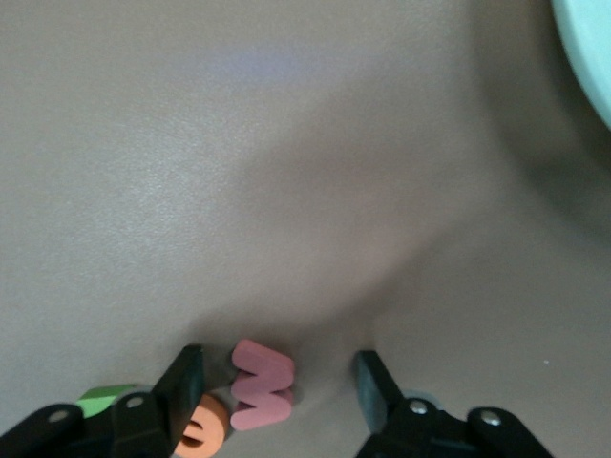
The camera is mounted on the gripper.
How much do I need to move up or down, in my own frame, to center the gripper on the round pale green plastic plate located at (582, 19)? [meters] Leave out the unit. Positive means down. -0.124
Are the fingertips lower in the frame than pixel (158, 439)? no
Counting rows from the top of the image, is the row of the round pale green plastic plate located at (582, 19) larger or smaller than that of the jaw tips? smaller
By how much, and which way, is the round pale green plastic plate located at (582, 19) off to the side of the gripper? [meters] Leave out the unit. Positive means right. 0.085
